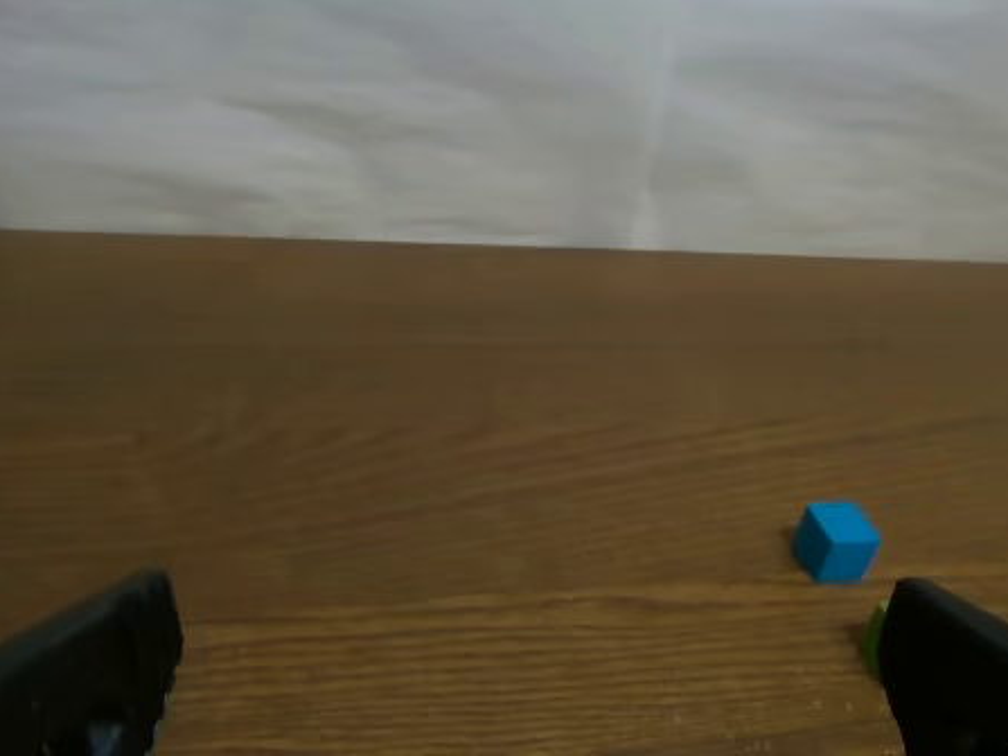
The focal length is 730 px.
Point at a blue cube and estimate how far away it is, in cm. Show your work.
Position in the image: (835, 540)
Opposite edges: (836, 502), (836, 583)
Apparent span = 583 − 502 = 81 px
True span ≈ 3.8 cm
Distance = focal length × true span / apparent span = 730 × 3.8 / 81 = 34.2 cm
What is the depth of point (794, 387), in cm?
50.3
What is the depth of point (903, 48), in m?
0.625
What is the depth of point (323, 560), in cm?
32.4
